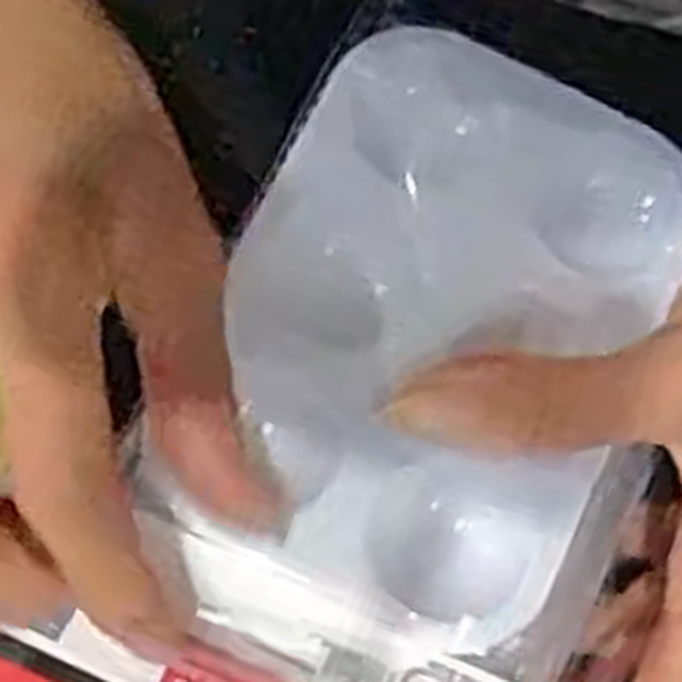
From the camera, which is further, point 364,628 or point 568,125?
point 568,125

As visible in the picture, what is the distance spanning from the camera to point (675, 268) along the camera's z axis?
12.27 inches

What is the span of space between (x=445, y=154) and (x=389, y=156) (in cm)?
1.2

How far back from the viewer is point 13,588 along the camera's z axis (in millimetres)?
247

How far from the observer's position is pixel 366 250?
0.30 m

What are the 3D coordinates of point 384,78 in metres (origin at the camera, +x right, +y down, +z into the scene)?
(0.009, -0.056, 0.314)

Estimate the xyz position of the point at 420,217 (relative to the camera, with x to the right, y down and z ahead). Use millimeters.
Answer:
(17, -26, 309)

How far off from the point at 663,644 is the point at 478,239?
94 mm

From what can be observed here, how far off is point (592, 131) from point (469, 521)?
9.0 cm

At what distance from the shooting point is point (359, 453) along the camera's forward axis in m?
0.29

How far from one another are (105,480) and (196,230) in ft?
0.18

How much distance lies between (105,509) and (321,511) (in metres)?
0.05

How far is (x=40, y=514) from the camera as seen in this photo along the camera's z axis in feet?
0.80

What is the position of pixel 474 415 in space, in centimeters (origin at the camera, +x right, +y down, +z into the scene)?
(2.6, 1.5, 28.7)

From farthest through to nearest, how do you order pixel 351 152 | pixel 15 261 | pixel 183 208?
pixel 351 152
pixel 183 208
pixel 15 261

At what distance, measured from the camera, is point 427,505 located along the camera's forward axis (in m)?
0.29

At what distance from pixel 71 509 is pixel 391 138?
115 millimetres

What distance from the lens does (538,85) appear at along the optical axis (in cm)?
32.0

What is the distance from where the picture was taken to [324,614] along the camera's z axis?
10.96 inches

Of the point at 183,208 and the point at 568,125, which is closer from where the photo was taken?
the point at 183,208

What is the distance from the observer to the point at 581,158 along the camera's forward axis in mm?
317

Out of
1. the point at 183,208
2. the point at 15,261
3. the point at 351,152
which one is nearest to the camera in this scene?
the point at 15,261

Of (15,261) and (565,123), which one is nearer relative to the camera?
(15,261)
